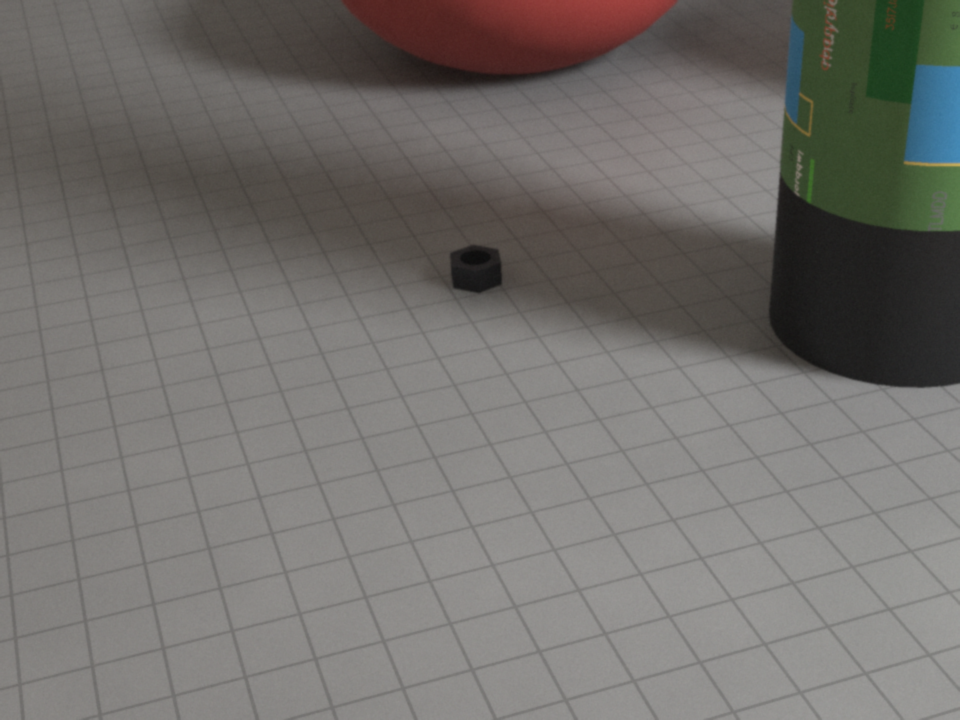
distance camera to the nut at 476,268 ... 37.2 cm
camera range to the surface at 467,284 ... 37.4 cm
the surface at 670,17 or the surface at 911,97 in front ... the surface at 911,97
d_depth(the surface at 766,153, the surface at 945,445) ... 13.1 cm
